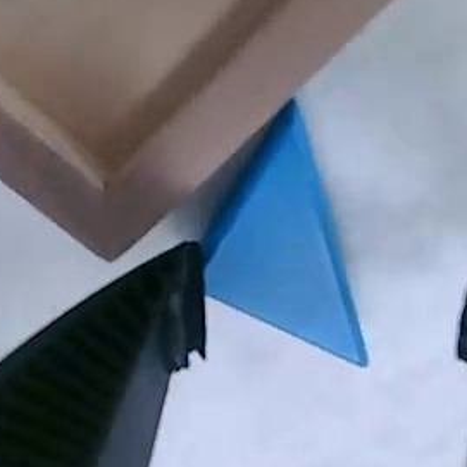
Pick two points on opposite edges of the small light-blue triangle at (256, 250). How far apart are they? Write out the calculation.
Real size ≈ 2.2 cm
Edge pixels: (205, 263), (336, 231)
Apparent size = √((336 − 205)² + (263 − 231)²) = 135 px
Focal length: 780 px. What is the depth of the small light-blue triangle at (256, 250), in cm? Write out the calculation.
Depth = focal length × real size ÷ apparent size = 780 × 2.2 ÷ 135 = 12.7 cm
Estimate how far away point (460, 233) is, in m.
0.134
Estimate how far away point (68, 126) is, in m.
0.125
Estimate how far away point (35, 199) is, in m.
0.126
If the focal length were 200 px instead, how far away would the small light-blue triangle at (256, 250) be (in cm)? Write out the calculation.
Depth = focal length × real size ÷ apparent size = 200 × 2.2 ÷ 135 = 3.3 cm
